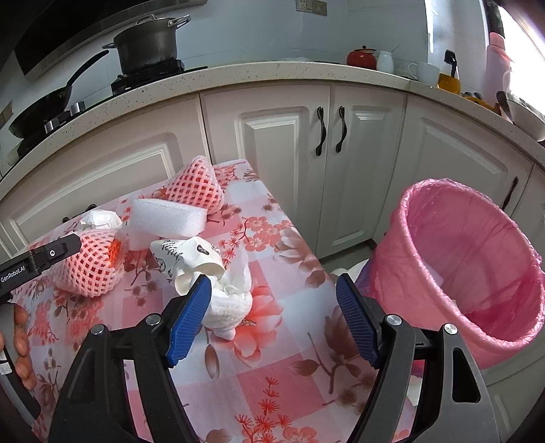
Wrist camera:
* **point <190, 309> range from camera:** 3 inches
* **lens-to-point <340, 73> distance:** 14 inches
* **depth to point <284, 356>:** 6 inches
